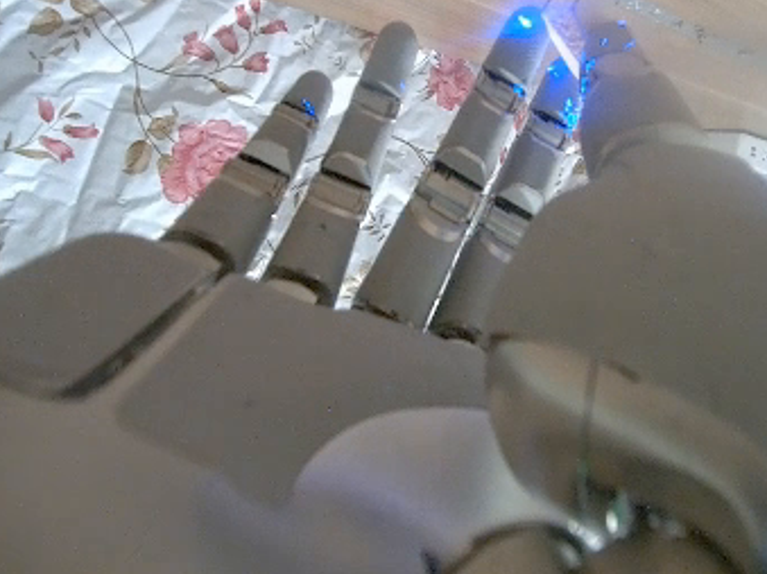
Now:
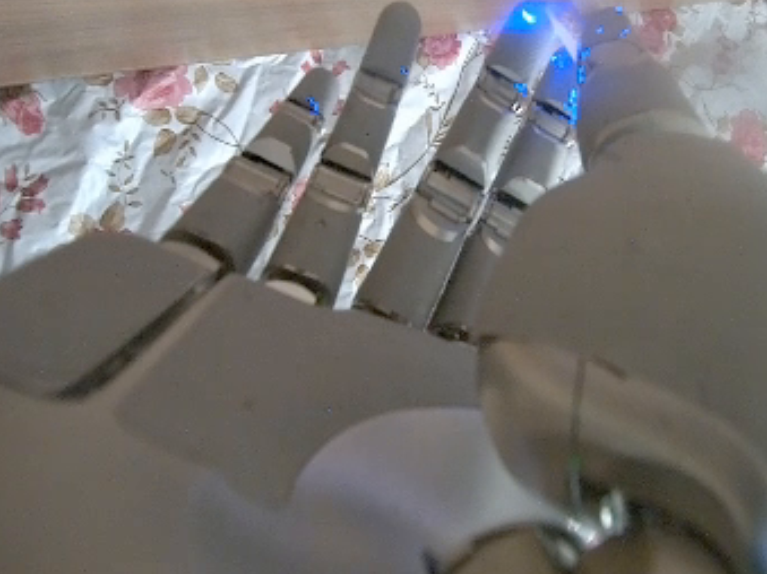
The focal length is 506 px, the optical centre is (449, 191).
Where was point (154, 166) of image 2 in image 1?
[24, 43]
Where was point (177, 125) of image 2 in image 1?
[68, 10]
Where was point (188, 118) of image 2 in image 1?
[85, 8]
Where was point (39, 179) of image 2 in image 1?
out of view
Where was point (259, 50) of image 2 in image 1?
out of view
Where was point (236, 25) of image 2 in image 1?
out of view
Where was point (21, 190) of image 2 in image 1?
out of view
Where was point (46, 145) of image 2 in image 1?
out of view
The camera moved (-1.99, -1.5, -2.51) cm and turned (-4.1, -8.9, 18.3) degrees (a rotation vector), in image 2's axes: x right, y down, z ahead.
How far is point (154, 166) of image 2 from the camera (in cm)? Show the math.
Same point in image 1: (24, 43)
Lens distortion: small, but non-square pixels can throw off triangulation
Depth ≈ 47.0 cm
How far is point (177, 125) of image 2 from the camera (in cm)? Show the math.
Same point in image 1: (68, 10)
Lens distortion: small, but non-square pixels can throw off triangulation
Depth ≈ 47.5 cm
